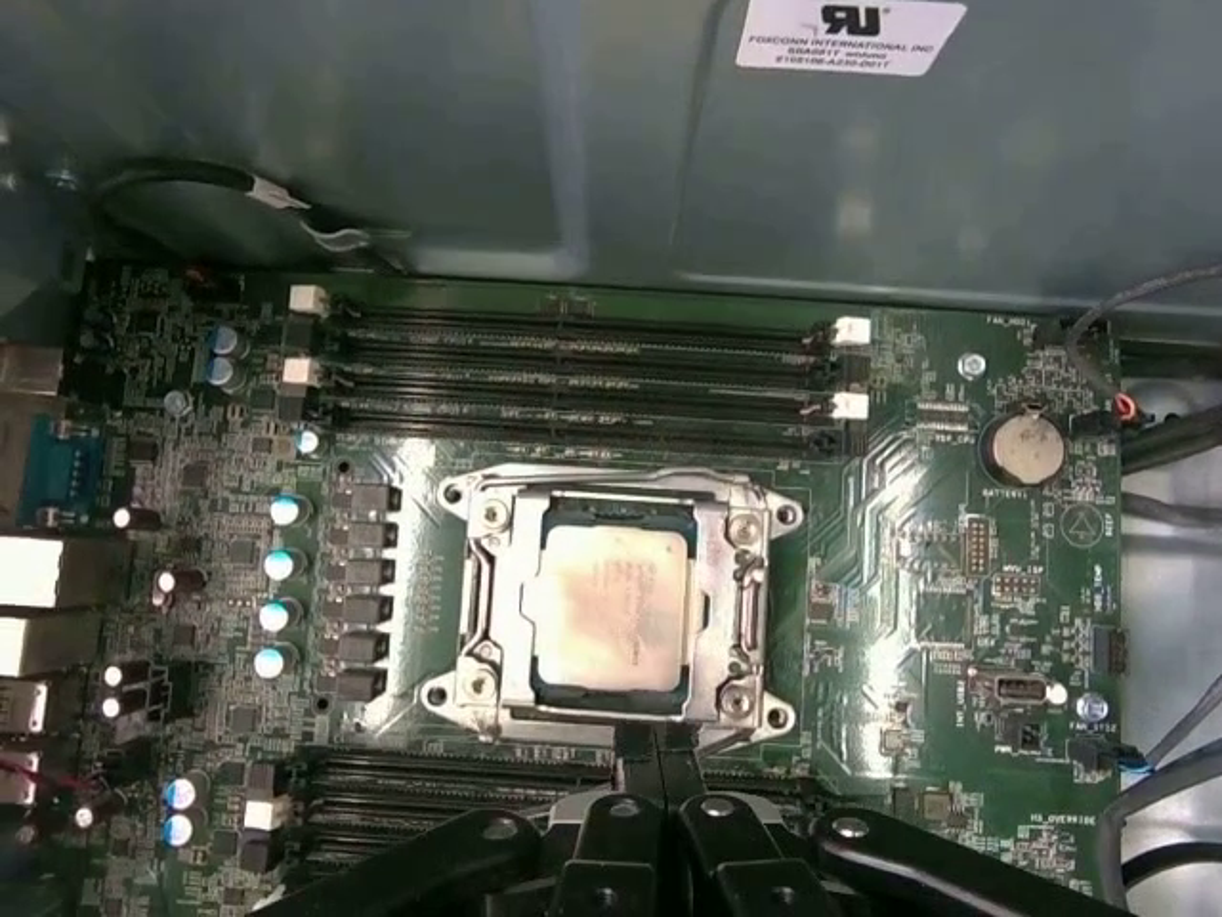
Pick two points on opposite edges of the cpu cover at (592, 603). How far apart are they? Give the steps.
Actual span ≈ 8.3 cm
Endpoints: (461, 600), (767, 608)
Span in the image = √((767 - 461)² + (608 - 600)²) = 306 px
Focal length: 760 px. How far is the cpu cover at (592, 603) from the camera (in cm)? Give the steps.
Depth = focal length × actual span / span in the image = 760 × 8.3 / 306 = 20.6 cm
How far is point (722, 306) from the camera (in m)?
0.218
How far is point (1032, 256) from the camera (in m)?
0.186
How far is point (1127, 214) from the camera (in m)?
0.161
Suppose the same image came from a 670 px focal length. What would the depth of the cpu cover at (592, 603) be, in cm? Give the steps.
Depth = focal length × actual span / span in the image = 670 × 8.3 / 306 = 18.2 cm
